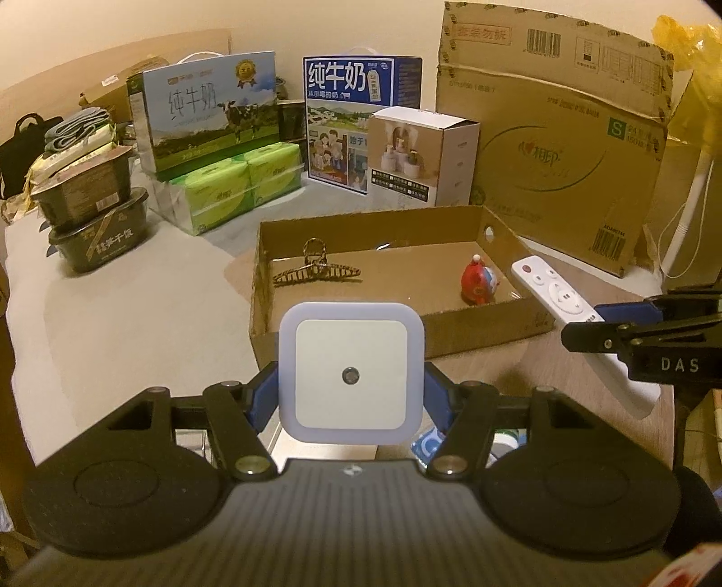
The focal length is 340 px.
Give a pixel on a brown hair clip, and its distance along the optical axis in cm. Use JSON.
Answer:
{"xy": [317, 269], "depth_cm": 44.5}

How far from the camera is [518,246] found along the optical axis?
1.329 feet

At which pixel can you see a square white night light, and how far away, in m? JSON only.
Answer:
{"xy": [351, 373], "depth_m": 0.135}

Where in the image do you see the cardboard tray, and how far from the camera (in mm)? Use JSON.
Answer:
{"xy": [406, 290], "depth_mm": 421}

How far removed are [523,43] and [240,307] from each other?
562mm

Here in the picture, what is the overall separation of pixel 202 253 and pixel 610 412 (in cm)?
58.3

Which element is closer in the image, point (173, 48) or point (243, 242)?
point (243, 242)

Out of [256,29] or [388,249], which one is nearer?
[388,249]

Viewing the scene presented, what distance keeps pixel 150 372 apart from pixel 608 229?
2.191 ft

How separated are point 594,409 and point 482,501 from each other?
0.331 meters

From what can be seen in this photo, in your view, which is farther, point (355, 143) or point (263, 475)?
point (355, 143)

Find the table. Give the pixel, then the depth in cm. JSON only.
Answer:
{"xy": [136, 316], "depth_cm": 37.2}

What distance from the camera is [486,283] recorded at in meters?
0.369

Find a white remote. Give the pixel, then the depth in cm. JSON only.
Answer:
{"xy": [557, 294], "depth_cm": 19.8}

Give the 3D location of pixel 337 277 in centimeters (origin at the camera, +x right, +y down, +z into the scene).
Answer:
(-1.9, -1.1, 43.7)

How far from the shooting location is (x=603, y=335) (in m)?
0.151

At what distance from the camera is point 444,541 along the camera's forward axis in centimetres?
4.0

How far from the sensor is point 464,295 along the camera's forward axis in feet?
1.346

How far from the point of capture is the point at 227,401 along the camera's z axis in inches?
3.44

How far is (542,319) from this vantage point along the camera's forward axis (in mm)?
337

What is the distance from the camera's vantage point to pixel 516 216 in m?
0.528

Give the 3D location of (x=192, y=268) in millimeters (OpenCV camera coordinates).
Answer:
(-234, -25, 454)
